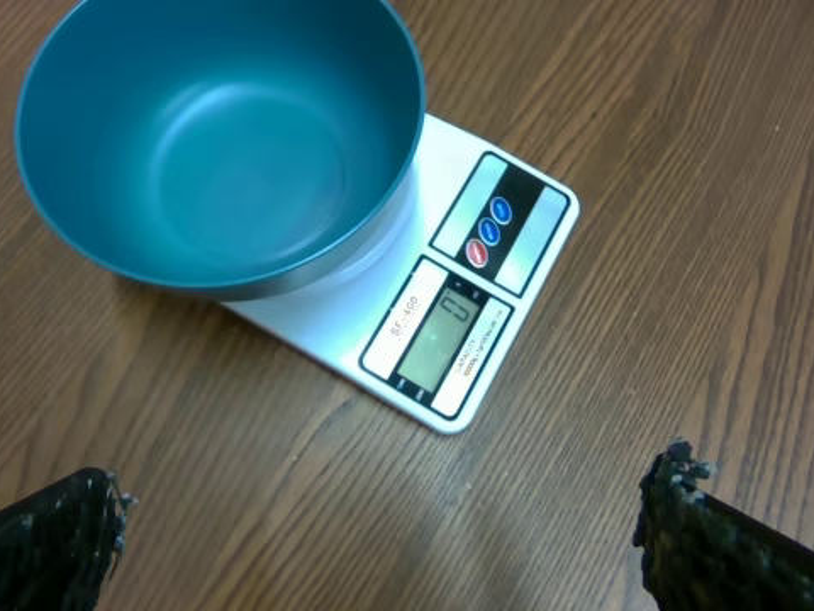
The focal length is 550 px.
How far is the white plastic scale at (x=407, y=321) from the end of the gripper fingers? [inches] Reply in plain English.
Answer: From the end effector fingertips to the white plastic scale at (x=407, y=321) it is 7.3 inches.
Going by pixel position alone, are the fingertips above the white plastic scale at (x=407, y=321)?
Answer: No.
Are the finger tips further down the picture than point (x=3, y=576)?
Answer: No.
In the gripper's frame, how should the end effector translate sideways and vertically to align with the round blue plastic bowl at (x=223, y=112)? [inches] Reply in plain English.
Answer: To center the round blue plastic bowl at (x=223, y=112) on the tool axis, the gripper moves 3.4 inches left and 1.4 inches up.
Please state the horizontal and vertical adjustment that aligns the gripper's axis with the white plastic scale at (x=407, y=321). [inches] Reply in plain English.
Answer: In the gripper's own frame, pointing the fingers straight at the white plastic scale at (x=407, y=321) calls for a shift of 0.5 inches right and 2.2 inches down.
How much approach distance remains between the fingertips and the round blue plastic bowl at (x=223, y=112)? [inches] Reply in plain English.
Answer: Only counting the approach direction, the round blue plastic bowl at (x=223, y=112) is forward of the fingertip plane by 9.3 inches.
